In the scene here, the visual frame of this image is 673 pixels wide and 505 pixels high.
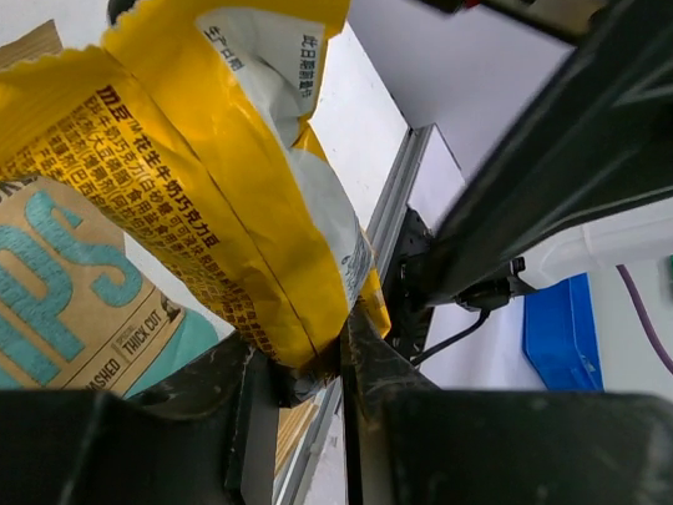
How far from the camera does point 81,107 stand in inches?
2.65

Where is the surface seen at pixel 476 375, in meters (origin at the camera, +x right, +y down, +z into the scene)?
(0.197, 0.174, 0.688)

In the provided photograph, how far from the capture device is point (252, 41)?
7.3 cm

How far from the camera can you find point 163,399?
75 millimetres

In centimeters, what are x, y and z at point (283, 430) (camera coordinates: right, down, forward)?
(-3.3, 11.3, 30.8)

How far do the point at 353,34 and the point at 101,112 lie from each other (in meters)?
0.61

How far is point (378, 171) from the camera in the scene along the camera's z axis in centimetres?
59.1

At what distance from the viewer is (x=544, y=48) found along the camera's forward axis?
2.038 ft

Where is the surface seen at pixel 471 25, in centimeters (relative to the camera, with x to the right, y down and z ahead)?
(17.1, -28.6, 61.7)

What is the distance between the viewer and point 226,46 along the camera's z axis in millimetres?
71

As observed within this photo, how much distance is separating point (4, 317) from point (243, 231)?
0.13 m

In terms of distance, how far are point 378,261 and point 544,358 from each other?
47.4 cm

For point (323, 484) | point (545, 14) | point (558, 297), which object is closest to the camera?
point (545, 14)

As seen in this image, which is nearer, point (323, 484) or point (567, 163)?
point (567, 163)

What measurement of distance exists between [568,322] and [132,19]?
89.2cm

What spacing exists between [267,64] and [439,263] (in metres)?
0.04

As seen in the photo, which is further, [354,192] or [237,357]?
[354,192]

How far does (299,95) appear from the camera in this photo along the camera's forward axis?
0.08m

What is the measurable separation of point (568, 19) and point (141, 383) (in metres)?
0.13

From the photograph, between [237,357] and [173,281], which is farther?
[173,281]

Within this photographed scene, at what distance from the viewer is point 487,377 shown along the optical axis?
718 mm

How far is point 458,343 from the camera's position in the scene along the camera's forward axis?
65.9 centimetres

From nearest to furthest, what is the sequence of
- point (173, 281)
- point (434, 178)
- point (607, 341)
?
point (173, 281) → point (434, 178) → point (607, 341)
